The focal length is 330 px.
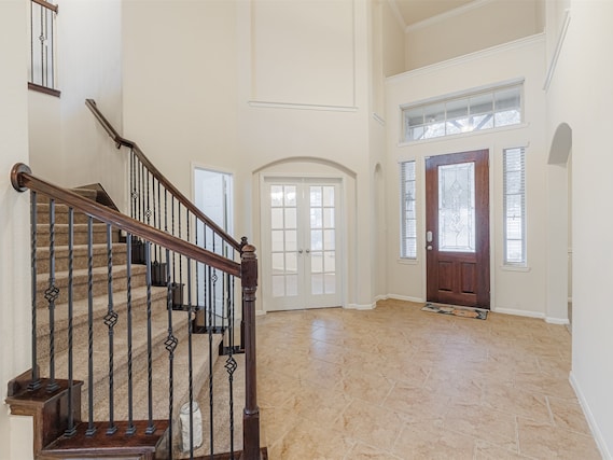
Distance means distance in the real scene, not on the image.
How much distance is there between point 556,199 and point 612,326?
2.89 meters

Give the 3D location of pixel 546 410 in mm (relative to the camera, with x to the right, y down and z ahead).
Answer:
(1663, 1251, 2271)

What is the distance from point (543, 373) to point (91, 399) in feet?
10.9

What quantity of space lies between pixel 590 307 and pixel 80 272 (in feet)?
11.6

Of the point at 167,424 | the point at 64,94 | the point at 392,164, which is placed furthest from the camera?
the point at 392,164

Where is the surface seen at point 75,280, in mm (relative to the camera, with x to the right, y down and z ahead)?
(-1565, 343, 2258)

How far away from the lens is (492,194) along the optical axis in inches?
185

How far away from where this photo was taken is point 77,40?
13.3 feet

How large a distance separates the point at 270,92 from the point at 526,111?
137 inches

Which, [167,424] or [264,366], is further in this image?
[264,366]

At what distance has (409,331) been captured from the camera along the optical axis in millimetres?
3962

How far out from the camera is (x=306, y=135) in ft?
15.9

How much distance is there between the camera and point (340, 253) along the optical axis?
5.13 metres

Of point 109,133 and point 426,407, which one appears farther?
point 109,133

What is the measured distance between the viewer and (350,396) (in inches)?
97.9

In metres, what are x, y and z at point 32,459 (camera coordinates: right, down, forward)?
(-1.15, 0.96, 1.40)

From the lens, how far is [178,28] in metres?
3.85

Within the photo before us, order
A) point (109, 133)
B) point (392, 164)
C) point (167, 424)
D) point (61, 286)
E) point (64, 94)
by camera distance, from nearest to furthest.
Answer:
point (167, 424)
point (61, 286)
point (109, 133)
point (64, 94)
point (392, 164)

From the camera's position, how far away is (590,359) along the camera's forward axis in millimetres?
2171

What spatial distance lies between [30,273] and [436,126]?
5.33 m

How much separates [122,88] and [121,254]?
179 cm

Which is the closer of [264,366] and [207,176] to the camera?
[264,366]

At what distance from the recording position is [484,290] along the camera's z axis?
15.7 feet
